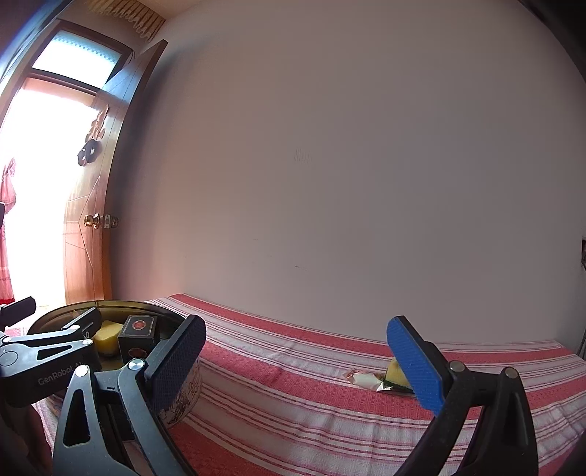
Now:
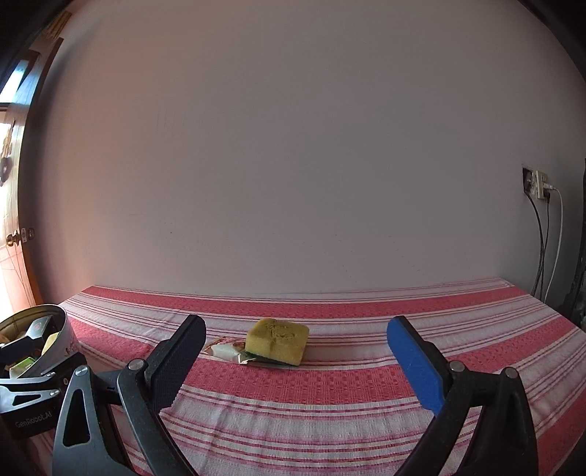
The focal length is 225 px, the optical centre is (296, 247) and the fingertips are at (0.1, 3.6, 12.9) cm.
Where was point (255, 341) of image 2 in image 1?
[396, 372]
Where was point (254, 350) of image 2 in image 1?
[395, 379]
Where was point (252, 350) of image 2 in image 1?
[393, 379]
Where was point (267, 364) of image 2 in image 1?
[399, 392]
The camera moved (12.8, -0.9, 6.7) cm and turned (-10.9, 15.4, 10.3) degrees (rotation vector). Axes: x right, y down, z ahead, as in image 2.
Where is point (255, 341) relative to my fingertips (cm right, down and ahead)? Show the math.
In image 1: (396, 372)
Lens distortion: too large to triangulate
Depth by eye ~ 23.1 cm
Right of the camera ~ -4.5 cm
Down from the camera ~ 10.4 cm
From the fingertips = (right, down, depth) - fingertips = (-4.5, 10.4, 23.1) - (0.1, 3.6, 12.9) = (-4.6, 6.8, 10.2) cm
Would closing now pinch that exact spot? no
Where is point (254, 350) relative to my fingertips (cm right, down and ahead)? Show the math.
In image 1: (395, 379)
Lens distortion: too large to triangulate
Depth by eye ~ 22.9 cm
Right of the camera ~ -4.6 cm
Down from the camera ~ 11.4 cm
From the fingertips = (right, down, depth) - fingertips = (-4.6, 11.4, 22.9) - (0.1, 3.6, 12.9) = (-4.7, 7.8, 10.0) cm
Would closing now pinch that exact spot? no
